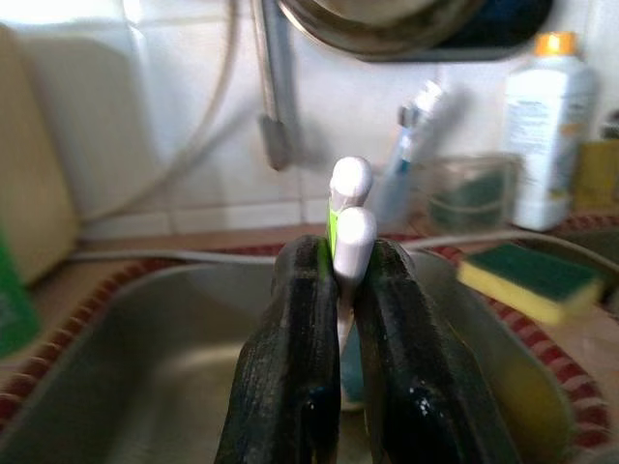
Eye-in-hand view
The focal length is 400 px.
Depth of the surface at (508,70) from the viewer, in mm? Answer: approx. 518 mm
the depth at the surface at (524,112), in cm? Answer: approx. 46.8 cm
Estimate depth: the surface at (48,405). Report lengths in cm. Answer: approx. 31.4 cm
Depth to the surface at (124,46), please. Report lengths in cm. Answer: approx. 48.1 cm
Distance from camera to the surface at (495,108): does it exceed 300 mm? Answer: yes
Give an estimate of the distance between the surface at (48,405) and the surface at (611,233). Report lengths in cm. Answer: approx. 66.5 cm
